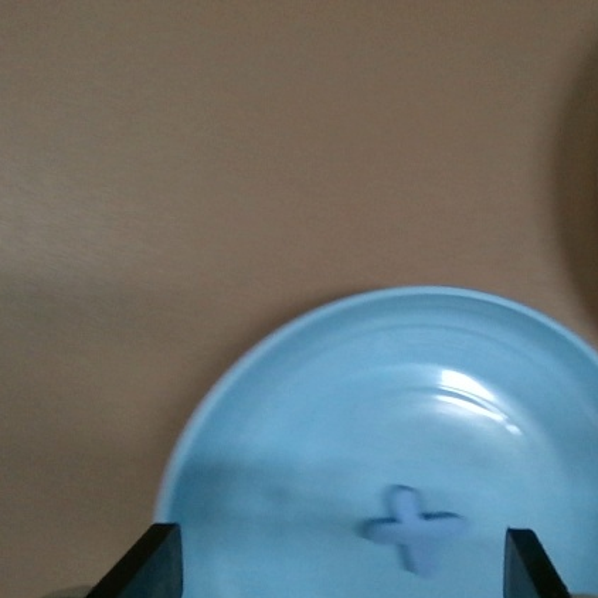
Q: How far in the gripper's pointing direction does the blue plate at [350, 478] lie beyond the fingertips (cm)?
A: about 5.8 centimetres
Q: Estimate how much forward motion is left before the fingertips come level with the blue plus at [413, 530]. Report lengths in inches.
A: about 2.1 inches
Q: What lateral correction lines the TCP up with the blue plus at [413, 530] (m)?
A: right by 0.024 metres
